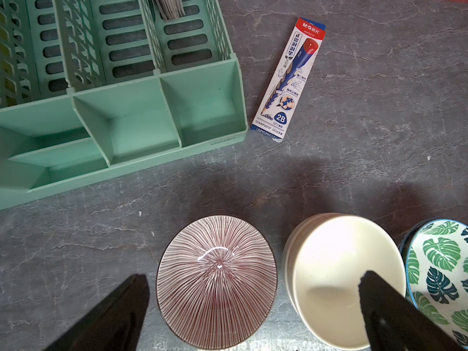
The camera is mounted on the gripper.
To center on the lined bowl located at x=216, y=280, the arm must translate left.
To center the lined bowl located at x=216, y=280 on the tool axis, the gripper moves 41 millimetres to the left and 139 millimetres down.
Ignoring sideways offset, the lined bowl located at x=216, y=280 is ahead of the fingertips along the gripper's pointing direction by 102 millimetres.
